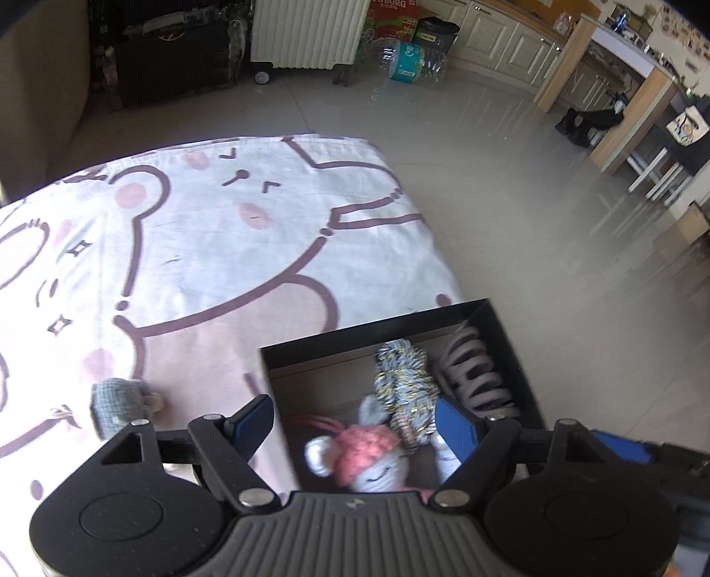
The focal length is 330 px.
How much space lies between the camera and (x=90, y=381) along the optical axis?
0.225 m

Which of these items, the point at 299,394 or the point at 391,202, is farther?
the point at 391,202

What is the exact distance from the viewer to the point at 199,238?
31.8cm

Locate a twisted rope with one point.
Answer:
(404,377)

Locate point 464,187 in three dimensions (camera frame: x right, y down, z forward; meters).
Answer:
(0.276, -0.350, 0.762)

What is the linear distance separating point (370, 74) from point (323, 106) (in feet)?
1.345

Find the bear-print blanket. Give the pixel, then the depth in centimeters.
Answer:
[221,248], 31.8 centimeters

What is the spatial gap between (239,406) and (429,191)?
0.657 meters

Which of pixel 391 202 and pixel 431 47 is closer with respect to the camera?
pixel 391 202

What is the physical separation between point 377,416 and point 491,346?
4.67 inches

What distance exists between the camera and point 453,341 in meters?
0.271

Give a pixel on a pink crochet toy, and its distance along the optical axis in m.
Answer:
[368,448], 0.210 m

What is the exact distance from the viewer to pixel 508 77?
1.434m

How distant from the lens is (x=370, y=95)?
0.917m

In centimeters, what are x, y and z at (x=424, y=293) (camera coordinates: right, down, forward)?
(7.4, -3.3, 35.1)

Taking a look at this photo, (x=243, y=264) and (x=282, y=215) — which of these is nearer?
(x=243, y=264)

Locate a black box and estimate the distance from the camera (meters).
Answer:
(500, 345), 0.269 meters

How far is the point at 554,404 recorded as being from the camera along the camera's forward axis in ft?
1.737

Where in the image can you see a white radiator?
(306, 31)

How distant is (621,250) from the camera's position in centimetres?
88.3

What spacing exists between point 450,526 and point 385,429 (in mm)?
180

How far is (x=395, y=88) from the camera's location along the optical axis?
3.240 ft

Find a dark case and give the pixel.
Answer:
[168, 48]
